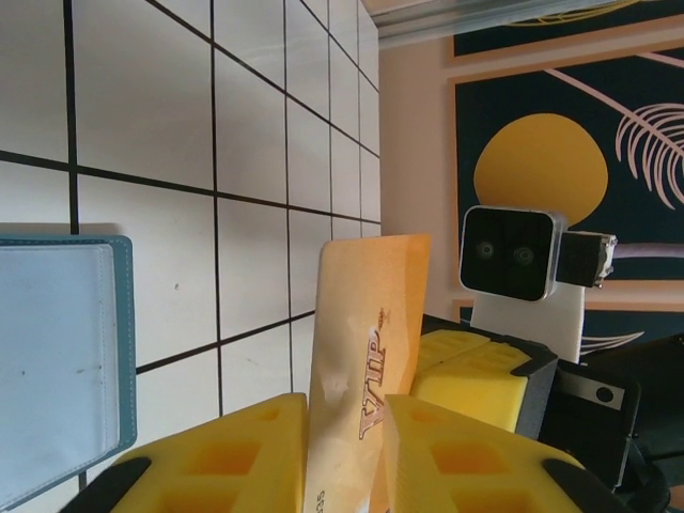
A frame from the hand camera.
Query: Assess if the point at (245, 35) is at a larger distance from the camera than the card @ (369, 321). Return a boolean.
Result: true
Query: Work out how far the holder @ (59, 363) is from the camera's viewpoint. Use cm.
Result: 17.4cm
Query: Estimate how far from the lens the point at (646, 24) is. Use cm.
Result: 57.4cm
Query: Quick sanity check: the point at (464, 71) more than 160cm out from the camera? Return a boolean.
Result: false
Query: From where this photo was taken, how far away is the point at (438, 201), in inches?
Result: 26.2in
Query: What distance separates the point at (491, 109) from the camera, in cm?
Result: 64.2cm
